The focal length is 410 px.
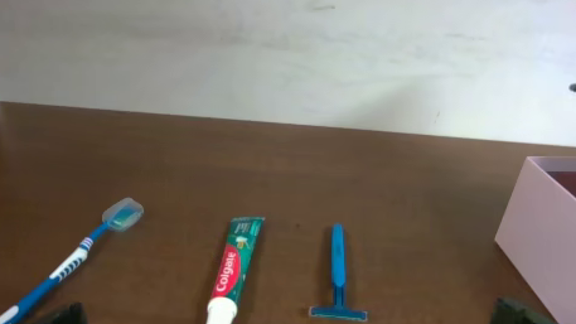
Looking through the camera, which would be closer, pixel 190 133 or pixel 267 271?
pixel 267 271

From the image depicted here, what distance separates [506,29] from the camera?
535 mm

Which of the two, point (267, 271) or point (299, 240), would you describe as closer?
point (267, 271)

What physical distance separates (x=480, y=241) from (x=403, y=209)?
81 millimetres

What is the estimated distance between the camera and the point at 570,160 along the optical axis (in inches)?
14.37

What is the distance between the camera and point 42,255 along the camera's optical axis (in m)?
0.352

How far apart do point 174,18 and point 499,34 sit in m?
0.439

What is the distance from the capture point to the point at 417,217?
1.397 feet

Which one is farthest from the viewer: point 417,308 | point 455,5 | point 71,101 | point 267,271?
point 71,101

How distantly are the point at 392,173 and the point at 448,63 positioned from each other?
184 millimetres

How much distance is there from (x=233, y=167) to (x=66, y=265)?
0.225 meters

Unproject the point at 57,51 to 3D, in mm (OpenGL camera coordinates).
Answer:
(-345, 166, -618)

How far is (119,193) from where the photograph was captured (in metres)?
0.444

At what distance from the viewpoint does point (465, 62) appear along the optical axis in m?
0.561

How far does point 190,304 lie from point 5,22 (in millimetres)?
548

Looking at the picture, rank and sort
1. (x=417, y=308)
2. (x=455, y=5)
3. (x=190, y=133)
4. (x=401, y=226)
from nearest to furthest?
(x=417, y=308), (x=401, y=226), (x=455, y=5), (x=190, y=133)

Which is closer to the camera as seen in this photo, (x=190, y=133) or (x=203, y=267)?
(x=203, y=267)

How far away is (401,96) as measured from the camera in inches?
23.42

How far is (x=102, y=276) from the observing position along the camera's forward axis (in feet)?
1.090

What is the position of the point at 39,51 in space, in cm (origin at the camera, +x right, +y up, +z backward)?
(-37.3, 16.7, -62.2)

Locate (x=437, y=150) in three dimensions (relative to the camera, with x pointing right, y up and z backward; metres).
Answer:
(0.210, 0.016, -0.571)

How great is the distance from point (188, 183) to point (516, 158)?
1.445 feet

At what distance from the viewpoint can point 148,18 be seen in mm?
580
